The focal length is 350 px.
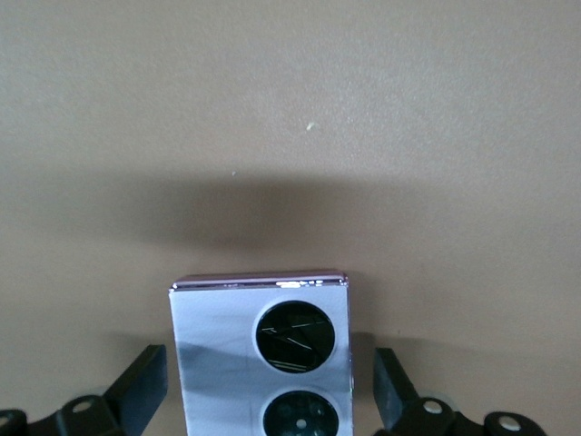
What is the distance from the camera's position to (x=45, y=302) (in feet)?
0.53

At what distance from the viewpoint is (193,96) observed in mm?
143

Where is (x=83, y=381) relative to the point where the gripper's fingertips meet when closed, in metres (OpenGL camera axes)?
(-0.091, -0.014, -0.004)

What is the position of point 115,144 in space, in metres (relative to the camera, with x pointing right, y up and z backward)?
(-0.075, 0.033, -0.148)

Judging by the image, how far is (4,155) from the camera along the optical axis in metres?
0.15

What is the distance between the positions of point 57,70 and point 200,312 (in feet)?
0.38

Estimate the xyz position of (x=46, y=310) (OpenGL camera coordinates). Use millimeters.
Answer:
(-115, -41, -162)

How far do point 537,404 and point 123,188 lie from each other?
0.685 ft

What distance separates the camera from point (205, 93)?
0.14 meters

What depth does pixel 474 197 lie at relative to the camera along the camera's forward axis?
14.5cm

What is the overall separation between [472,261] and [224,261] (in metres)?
0.11

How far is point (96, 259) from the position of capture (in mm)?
157

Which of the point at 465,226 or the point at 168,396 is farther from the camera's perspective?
the point at 168,396

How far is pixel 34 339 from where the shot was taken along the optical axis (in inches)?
6.49

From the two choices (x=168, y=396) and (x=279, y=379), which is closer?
(x=279, y=379)

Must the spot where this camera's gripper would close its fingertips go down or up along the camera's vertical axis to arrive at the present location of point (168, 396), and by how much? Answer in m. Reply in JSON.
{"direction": "down", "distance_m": 0.022}

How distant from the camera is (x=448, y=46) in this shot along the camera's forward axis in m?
0.14

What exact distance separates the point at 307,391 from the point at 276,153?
10.0 centimetres

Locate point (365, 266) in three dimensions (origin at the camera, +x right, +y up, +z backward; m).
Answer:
(0.031, -0.019, -0.153)

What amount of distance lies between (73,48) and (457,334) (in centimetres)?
20.2

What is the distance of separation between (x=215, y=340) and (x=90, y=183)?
0.09 metres

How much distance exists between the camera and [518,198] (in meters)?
0.14

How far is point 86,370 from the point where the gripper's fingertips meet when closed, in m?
0.09

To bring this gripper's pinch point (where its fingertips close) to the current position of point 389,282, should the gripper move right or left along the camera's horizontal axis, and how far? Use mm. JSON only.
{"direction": "right", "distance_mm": 52}

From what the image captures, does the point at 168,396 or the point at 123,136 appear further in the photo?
the point at 168,396
